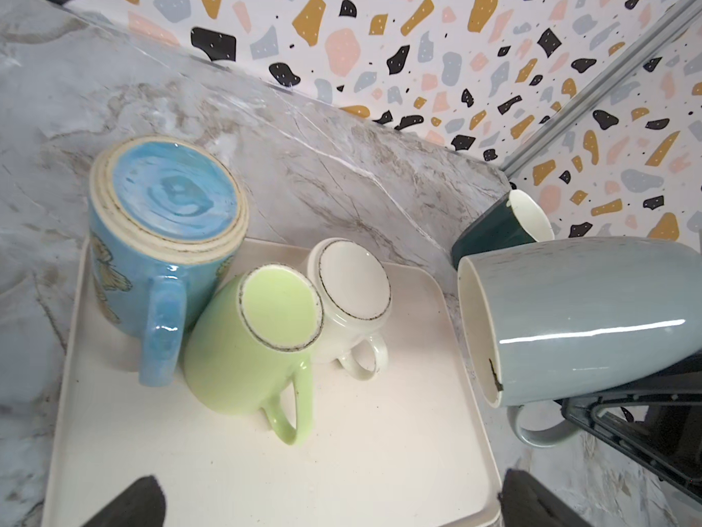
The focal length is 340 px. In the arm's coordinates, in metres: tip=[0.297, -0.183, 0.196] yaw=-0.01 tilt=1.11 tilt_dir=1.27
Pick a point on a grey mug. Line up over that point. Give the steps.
Grey mug: pixel (583, 313)
Going straight down, the gripper lands at: (199, 512)
Error right in the picture ≈ 0.111 m
Error up in the picture ≈ 0.068 m
Picture right, in the arm's axes = (cos(yaw), sin(yaw)) = (cos(-0.01), sin(-0.01)) = (1.000, -0.010)
Picture up, in the arm's axes = (-sin(yaw), cos(yaw)) = (0.010, 1.000)
Move = error right * picture right + error up * picture up = 0.111 * (1.000, -0.010) + 0.068 * (0.010, 1.000) = (0.112, 0.067) m
Target = tip + move = (0.297, -0.183) + (0.112, 0.067) = (0.409, -0.116) m
Distance to move = sqrt(0.112^2 + 0.067^2) = 0.131 m
Lined up before the move (within 0.02 m)? 0.131 >= 0.02, so no
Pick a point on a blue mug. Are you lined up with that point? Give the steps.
Blue mug: pixel (168, 212)
Going straight down, the gripper lands at: (199, 512)
Error right in the picture ≈ -0.064 m
Error up in the picture ≈ 0.124 m
Picture right, in the arm's axes = (cos(yaw), sin(yaw)) = (cos(-0.01), sin(-0.01)) = (1.000, -0.010)
Picture up, in the arm's axes = (-sin(yaw), cos(yaw)) = (0.010, 1.000)
Move = error right * picture right + error up * picture up = -0.064 * (1.000, -0.010) + 0.124 * (0.010, 1.000) = (-0.063, 0.125) m
Target = tip + move = (0.297, -0.183) + (-0.063, 0.125) = (0.234, -0.058) m
Distance to move = sqrt((-0.063)^2 + 0.125^2) = 0.140 m
Lined up (within 0.02 m)? 0.140 >= 0.02, so no
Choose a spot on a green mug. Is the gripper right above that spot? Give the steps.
Green mug: pixel (260, 323)
Going straight down, the gripper lands at: (199, 512)
Error right in the picture ≈ -0.004 m
Error up in the picture ≈ 0.084 m
Picture right, in the arm's axes = (cos(yaw), sin(yaw)) = (cos(-0.01), sin(-0.01)) = (1.000, -0.010)
Picture up, in the arm's axes = (-sin(yaw), cos(yaw)) = (0.010, 1.000)
Move = error right * picture right + error up * picture up = -0.004 * (1.000, -0.010) + 0.084 * (0.010, 1.000) = (-0.003, 0.084) m
Target = tip + move = (0.297, -0.183) + (-0.003, 0.084) = (0.294, -0.099) m
Distance to move = sqrt((-0.003)^2 + 0.084^2) = 0.084 m
Lined up (within 0.02 m)? 0.084 >= 0.02, so no
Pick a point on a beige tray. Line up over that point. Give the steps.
Beige tray: pixel (284, 517)
Going straight down, the gripper lands at: (199, 512)
Error right in the picture ≈ 0.061 m
Error up in the picture ≈ -0.002 m
Picture right, in the arm's axes = (cos(yaw), sin(yaw)) = (cos(-0.01), sin(-0.01)) = (1.000, -0.010)
Picture up, in the arm's axes = (-sin(yaw), cos(yaw)) = (0.010, 1.000)
Move = error right * picture right + error up * picture up = 0.061 * (1.000, -0.010) + (-0.002) * (0.010, 1.000) = (0.061, -0.003) m
Target = tip + move = (0.297, -0.183) + (0.061, -0.003) = (0.358, -0.186) m
Distance to move = sqrt(0.061^2 + (-0.003)^2) = 0.061 m
Lined up before the move (within 0.02 m)? 0.061 >= 0.02, so no
